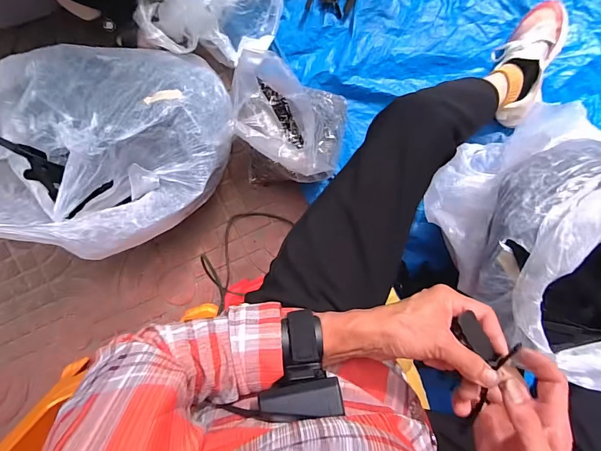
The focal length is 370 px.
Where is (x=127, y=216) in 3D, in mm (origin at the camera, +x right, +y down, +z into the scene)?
(-280, -15, 593)

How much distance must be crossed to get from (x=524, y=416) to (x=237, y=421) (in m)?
0.233

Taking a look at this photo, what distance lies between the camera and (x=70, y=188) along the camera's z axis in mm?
552

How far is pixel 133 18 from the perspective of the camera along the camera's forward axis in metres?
0.686

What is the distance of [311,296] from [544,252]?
0.268 metres

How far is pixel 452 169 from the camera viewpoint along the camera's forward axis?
692 millimetres

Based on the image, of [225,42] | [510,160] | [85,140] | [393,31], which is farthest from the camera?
[393,31]

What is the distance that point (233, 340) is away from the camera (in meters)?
0.304

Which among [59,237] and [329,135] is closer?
[59,237]

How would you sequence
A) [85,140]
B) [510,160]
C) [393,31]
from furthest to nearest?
1. [393,31]
2. [510,160]
3. [85,140]

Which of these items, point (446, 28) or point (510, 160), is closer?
point (510, 160)

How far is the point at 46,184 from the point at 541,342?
76.7 cm

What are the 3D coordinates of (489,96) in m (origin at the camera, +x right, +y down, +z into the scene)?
(0.327, -0.222, 0.632)

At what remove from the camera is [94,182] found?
21.52 inches

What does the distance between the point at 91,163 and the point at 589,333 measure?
740 mm

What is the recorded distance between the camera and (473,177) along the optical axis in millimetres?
639

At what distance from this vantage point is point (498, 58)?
2.354 feet

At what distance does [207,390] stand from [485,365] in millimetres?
231

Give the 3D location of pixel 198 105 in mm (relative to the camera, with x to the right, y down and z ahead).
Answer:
(-175, -206, 627)

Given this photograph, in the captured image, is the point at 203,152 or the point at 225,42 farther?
the point at 225,42

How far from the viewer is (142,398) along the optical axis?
20.3 cm

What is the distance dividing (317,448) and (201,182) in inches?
18.17

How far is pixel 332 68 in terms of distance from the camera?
0.749m
